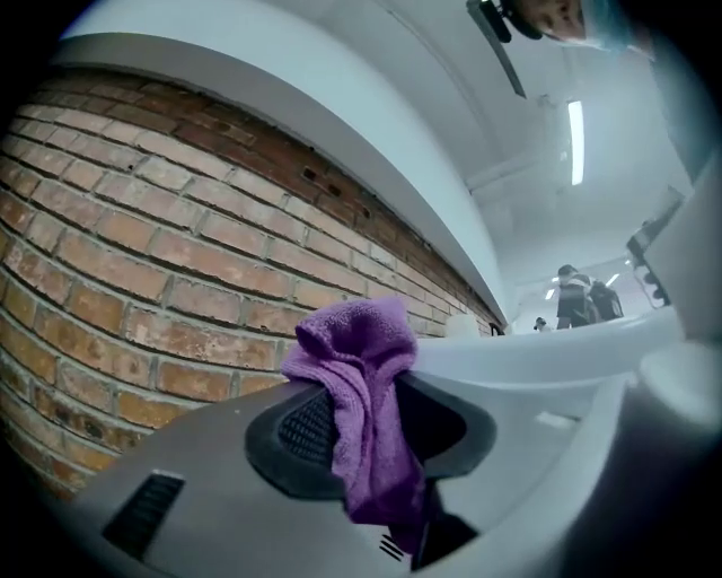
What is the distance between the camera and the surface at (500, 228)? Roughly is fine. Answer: around 97 in
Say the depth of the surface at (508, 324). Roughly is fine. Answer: around 86 in
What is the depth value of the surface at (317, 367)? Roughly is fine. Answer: around 3 in
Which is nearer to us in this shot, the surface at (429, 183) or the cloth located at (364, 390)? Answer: the cloth located at (364, 390)
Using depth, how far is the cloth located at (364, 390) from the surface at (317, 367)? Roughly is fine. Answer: around 1 in
